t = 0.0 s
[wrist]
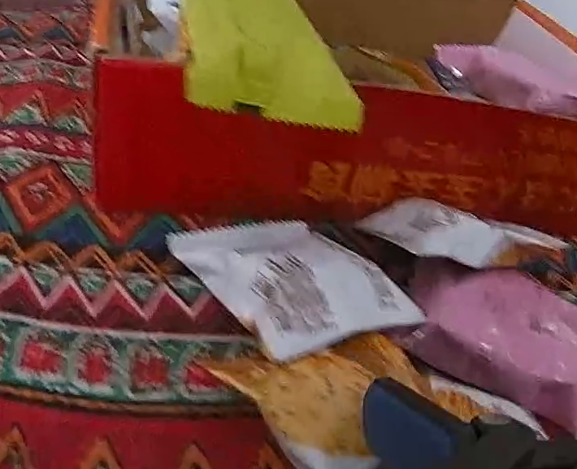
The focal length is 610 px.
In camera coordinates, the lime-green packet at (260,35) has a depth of 18 cm.
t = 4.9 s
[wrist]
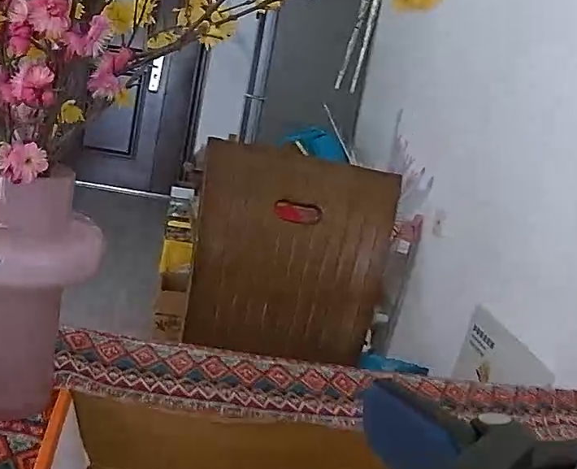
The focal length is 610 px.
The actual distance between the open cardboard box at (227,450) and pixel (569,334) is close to 105 cm.
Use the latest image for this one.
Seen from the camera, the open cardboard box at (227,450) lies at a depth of 41 cm.
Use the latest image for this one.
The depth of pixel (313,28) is 296 cm.
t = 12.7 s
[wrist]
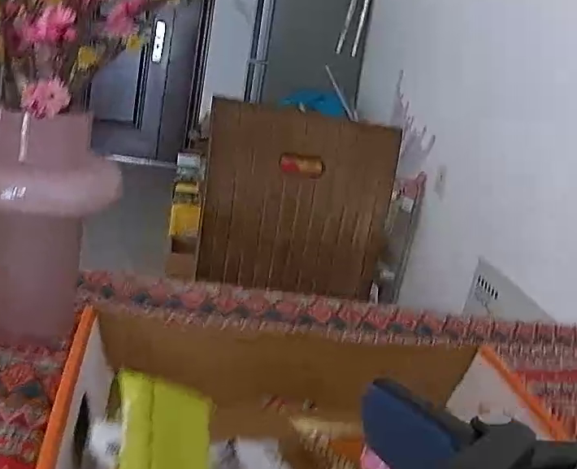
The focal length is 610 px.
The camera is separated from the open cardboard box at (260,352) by 46 cm.
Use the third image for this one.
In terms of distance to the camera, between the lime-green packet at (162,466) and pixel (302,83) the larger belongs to pixel (302,83).
